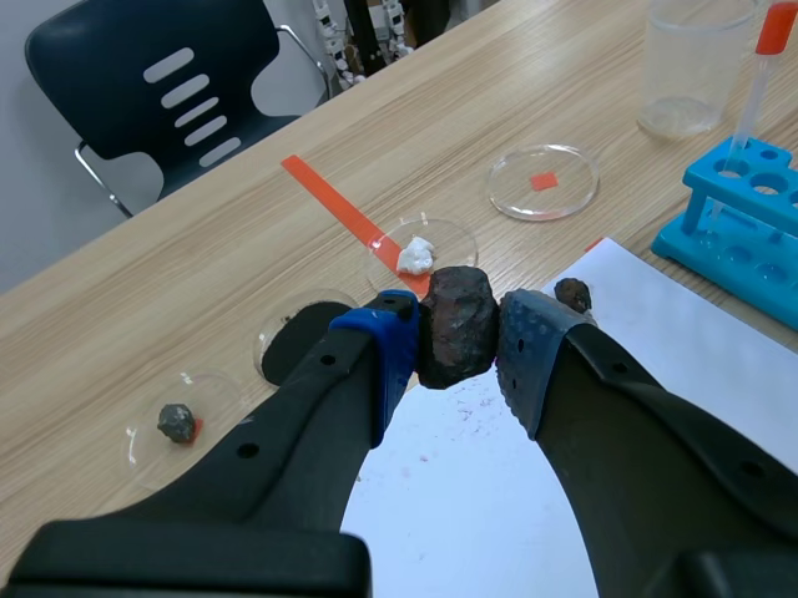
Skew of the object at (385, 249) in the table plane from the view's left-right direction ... 56 degrees
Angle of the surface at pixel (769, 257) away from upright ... 87 degrees
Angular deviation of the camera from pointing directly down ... 40 degrees
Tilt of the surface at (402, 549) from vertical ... 89 degrees
